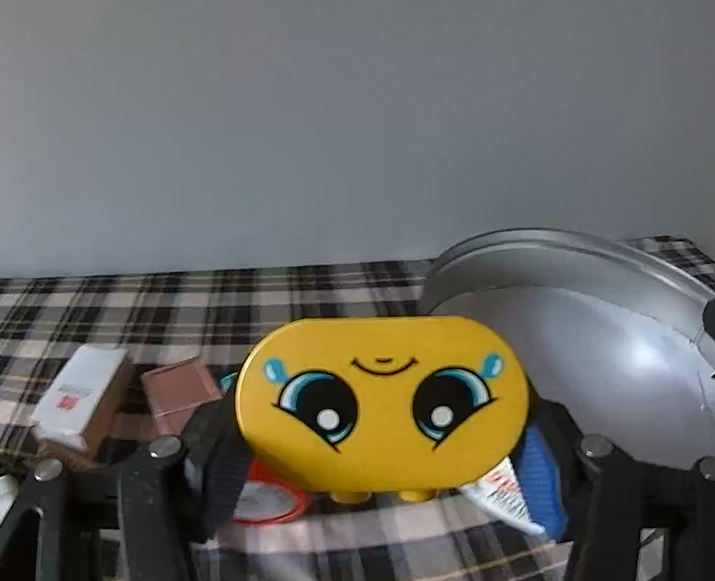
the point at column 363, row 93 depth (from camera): 31.0 cm
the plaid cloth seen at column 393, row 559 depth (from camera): 19.4 cm
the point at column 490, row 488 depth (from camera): 18.7 cm
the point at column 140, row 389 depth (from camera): 26.8 cm
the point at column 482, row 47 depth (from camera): 30.6 cm
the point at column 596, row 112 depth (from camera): 36.3 cm
